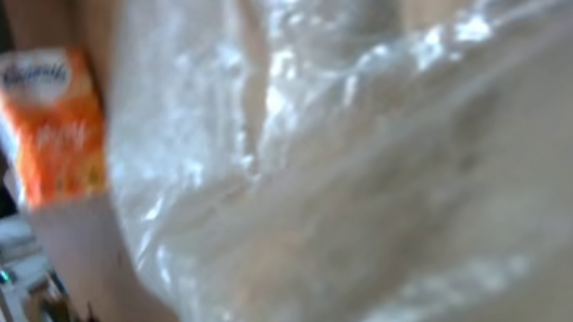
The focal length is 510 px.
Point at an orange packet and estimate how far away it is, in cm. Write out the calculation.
Pixel: (41, 108)
Opposite edges: (23, 52), (70, 198)
Size in pixels = sqrt((70 - 23)^2 + (198 - 52)^2) = 153 px
Physical size: about 7.4 cm
Distance from the camera = focal length * physical size / size in pixels = 510 * 7.4 / 153 = 24.7 cm
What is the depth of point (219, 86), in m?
0.179
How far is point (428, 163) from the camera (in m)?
0.121
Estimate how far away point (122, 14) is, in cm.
21.7
